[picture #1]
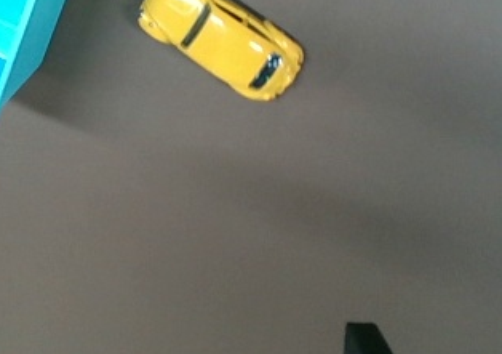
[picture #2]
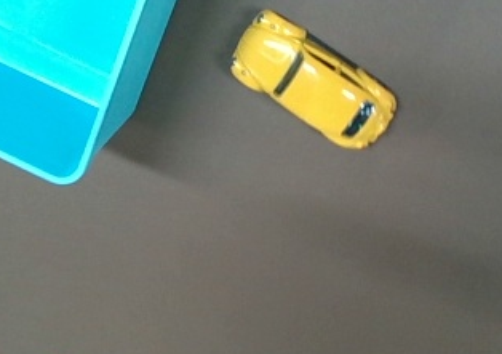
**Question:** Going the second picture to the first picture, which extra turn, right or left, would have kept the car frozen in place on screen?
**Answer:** Left.

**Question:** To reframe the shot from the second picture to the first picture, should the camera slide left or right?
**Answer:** Right.

